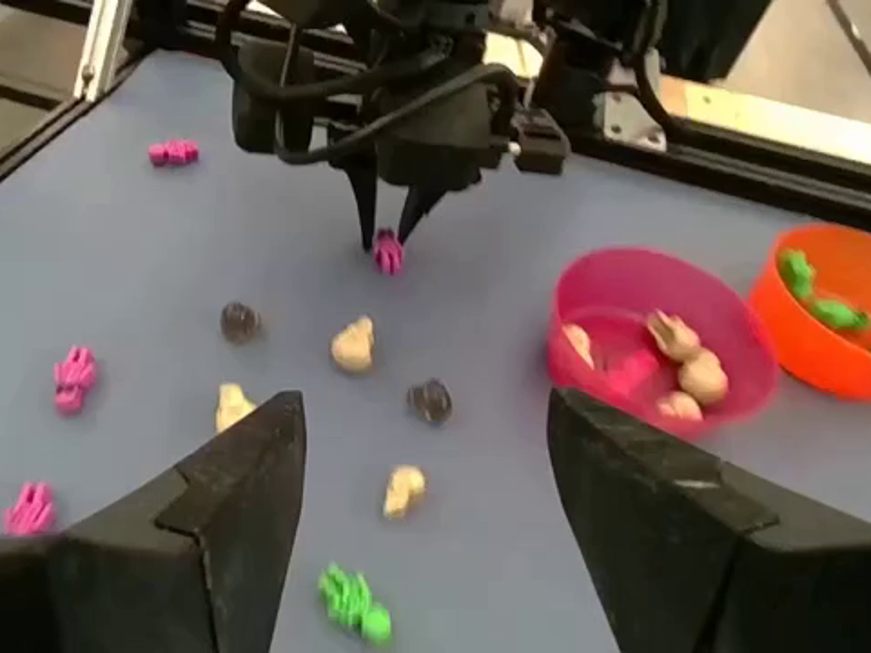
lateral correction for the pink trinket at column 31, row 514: left
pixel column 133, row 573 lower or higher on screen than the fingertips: lower
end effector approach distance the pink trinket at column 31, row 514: 11 centimetres
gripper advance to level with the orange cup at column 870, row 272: 27 centimetres
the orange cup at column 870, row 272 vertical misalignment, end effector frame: 5 centimetres down
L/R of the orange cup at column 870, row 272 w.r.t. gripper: right
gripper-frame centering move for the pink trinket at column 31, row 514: 15 centimetres to the left and 11 centimetres down
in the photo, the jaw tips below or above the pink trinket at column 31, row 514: above
